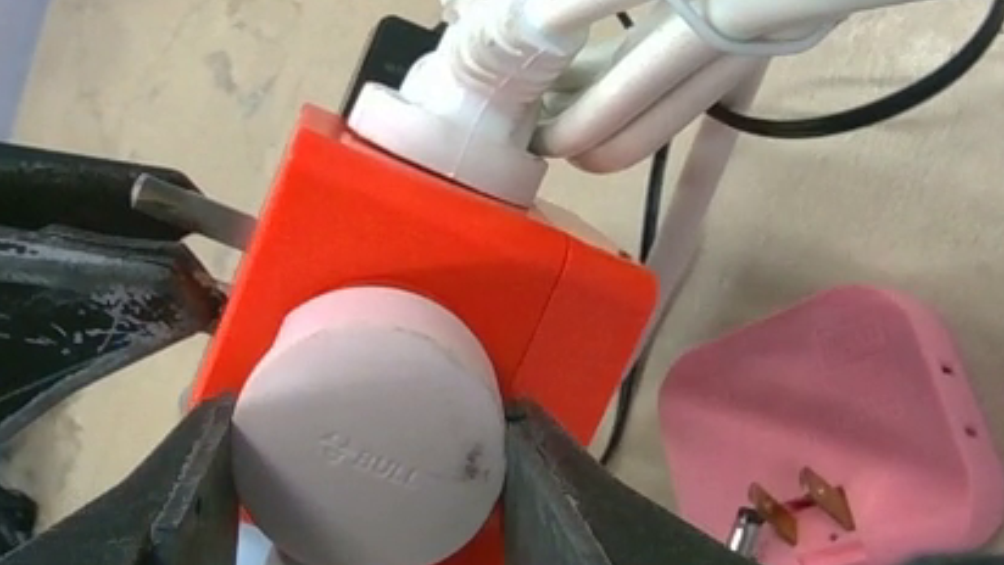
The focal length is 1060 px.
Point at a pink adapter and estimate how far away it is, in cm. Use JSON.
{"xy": [837, 473], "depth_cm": 21.3}
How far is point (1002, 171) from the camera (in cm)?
21.6
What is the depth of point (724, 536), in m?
0.228
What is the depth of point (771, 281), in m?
0.251
